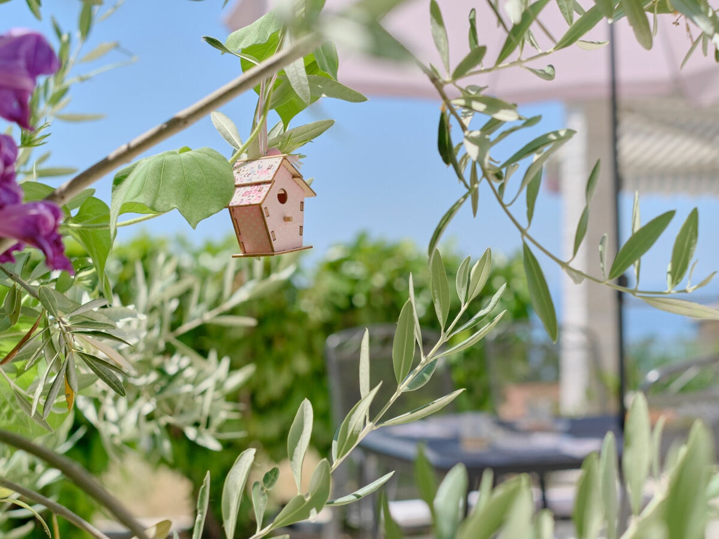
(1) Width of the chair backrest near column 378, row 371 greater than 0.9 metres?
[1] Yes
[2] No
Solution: 2
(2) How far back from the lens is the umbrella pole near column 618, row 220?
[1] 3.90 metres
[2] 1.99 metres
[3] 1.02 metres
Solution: 1
